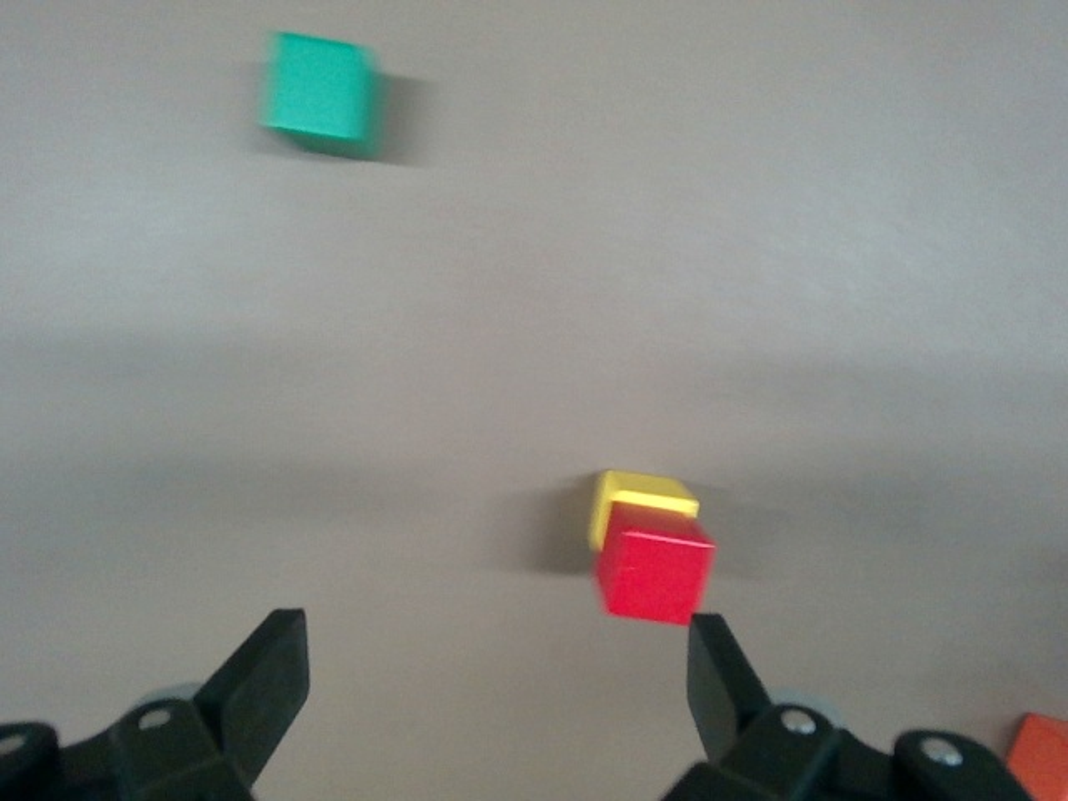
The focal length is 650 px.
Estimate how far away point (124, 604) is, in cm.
43.6
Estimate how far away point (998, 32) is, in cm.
39.5
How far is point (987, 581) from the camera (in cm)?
45.6
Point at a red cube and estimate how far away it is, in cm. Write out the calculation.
Location: (654, 564)
Edge pixels: (642, 619), (665, 511)
Size in pixels = √((665 − 642)² + (619 − 511)²) = 110 px
True size ≈ 6.2 cm
Distance = focal length × true size / size in pixels = 650 × 6.2 / 110 = 36.6 cm
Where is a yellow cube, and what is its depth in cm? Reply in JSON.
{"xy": [639, 496], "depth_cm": 38.8}
